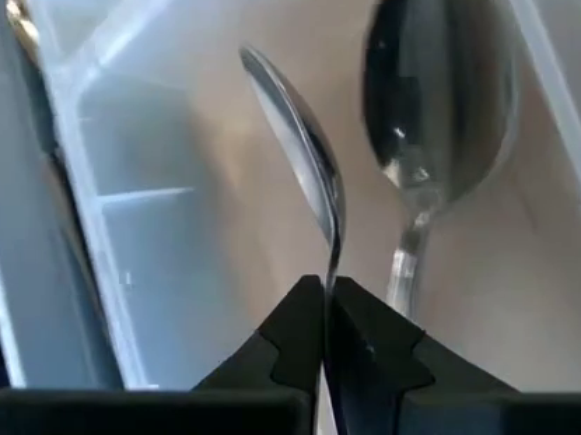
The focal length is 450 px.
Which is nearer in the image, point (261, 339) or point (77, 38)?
point (261, 339)

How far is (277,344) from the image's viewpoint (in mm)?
69

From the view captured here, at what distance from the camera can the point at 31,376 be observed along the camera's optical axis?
210 millimetres

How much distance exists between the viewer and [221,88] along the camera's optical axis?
0.17 meters

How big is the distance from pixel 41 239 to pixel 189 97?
11.5cm

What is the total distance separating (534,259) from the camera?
11.2 cm

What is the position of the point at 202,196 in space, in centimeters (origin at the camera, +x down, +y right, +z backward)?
(-0.8, -3.4, -17.2)

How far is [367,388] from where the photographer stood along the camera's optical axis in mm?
73

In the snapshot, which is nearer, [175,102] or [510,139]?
[510,139]

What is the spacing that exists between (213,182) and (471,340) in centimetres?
10.7

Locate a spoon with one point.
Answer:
(294, 119)

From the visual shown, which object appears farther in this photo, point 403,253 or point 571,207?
point 403,253

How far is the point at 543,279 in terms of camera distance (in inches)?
4.36

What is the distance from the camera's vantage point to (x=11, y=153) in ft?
0.75

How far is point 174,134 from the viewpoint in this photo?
169mm

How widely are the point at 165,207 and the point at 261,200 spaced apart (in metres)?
0.03

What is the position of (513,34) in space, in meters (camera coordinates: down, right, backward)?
(-0.044, 0.054, -0.108)
